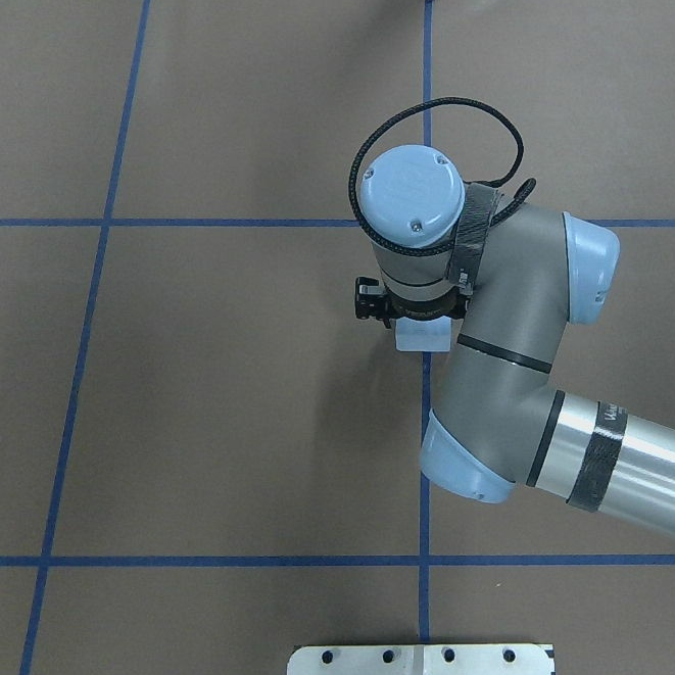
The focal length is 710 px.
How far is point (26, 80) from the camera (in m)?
0.97
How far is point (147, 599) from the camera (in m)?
0.74
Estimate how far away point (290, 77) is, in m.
0.98
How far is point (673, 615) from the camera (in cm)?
74.1
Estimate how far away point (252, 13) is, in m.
1.02
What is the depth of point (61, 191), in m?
0.90
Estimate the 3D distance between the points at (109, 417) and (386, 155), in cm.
50.7
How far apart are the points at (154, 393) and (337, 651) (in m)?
0.35
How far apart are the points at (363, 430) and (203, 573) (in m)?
0.22
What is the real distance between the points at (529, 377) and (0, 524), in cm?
61.7
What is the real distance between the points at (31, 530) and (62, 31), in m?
0.67
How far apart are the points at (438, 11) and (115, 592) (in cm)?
83.8
